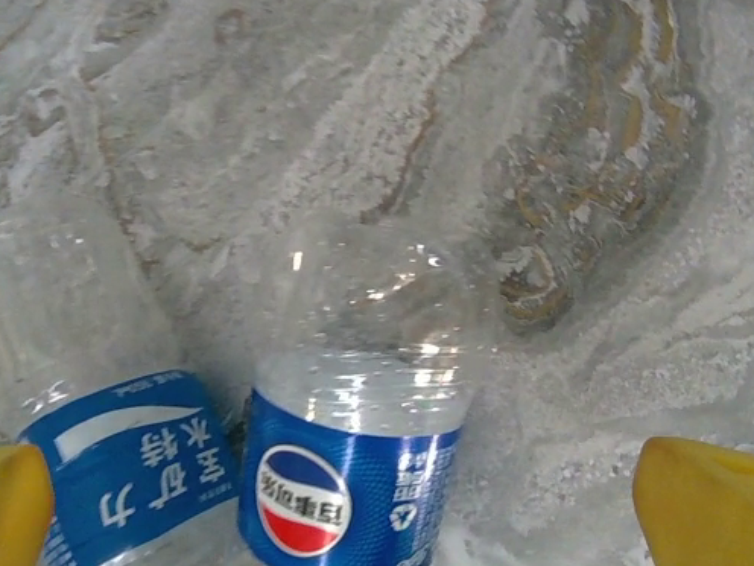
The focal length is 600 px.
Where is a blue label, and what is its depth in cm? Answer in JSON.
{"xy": [139, 460], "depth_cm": 17.1}
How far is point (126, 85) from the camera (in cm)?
24.0
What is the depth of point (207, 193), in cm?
22.2
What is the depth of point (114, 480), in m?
0.168
